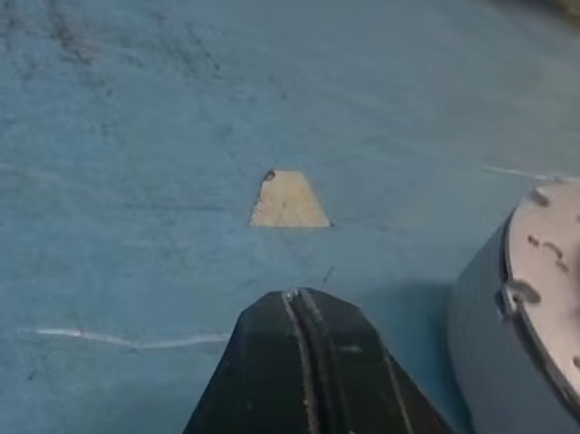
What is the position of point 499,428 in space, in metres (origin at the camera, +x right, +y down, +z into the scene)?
(0.048, 0.049, 0.148)

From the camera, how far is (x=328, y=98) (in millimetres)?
277

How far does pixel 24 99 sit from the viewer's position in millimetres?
177

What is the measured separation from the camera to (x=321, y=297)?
8.9 centimetres

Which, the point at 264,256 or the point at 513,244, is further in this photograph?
the point at 264,256

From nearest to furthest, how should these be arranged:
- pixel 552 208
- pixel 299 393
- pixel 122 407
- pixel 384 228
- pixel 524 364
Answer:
pixel 299 393, pixel 122 407, pixel 524 364, pixel 552 208, pixel 384 228

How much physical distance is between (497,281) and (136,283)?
0.276 ft

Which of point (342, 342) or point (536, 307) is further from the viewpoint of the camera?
point (536, 307)

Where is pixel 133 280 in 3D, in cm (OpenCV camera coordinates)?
(-3.7, 1.5, 14.5)

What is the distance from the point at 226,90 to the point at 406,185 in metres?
0.08

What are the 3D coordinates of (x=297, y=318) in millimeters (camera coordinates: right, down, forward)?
(1, 14, 84)

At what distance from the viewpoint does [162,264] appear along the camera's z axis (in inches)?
6.02

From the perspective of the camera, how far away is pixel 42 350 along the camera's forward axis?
11.9 centimetres

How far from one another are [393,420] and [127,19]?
216 millimetres

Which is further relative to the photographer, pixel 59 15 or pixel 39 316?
pixel 59 15

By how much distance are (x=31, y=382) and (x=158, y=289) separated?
0.04 m

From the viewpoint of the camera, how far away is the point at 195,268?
15.8 centimetres

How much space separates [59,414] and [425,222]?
15.5 centimetres

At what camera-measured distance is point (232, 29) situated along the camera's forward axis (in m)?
0.28

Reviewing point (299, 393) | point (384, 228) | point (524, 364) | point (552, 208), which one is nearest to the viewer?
point (299, 393)

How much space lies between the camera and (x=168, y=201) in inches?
6.79

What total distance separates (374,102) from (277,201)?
0.390ft

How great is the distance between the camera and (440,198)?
0.25 metres
